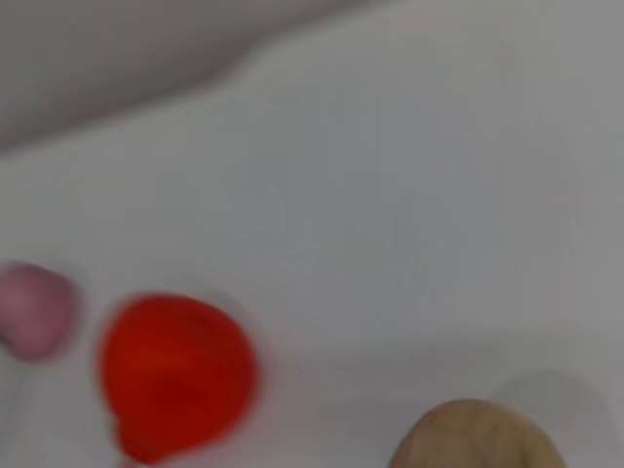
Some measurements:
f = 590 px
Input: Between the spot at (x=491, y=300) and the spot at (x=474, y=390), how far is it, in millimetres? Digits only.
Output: 45
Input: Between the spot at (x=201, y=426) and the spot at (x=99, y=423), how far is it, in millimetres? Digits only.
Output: 105
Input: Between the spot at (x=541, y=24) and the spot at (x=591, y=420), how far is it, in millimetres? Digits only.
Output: 223
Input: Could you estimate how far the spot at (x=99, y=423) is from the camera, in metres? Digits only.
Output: 0.363
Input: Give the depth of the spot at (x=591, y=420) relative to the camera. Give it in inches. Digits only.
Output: 10.0
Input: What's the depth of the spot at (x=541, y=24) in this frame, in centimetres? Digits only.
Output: 34.7
